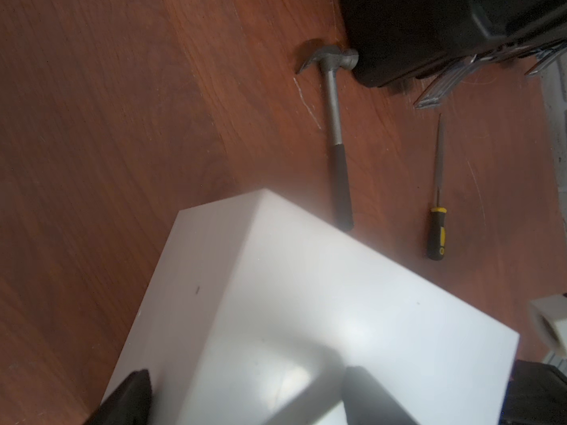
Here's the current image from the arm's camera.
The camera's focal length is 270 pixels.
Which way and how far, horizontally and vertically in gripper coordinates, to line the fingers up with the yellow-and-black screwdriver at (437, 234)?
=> The sideways and vertical offset from the gripper's axis to the yellow-and-black screwdriver at (437, 234) is 23.0 centimetres to the right and 7.2 centimetres down.
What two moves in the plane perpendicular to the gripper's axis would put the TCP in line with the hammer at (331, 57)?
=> To line the gripper up with the hammer at (331, 57) in its own frame, it should move 7.7 centimetres to the right and 10.4 centimetres up.
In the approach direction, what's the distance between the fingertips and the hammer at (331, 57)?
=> 22.9 centimetres from the fingertips.
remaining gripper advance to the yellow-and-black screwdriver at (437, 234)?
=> Roughly 22.5 centimetres ahead of the tips.
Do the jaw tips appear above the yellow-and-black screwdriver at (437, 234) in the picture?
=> No.
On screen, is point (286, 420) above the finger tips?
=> No.
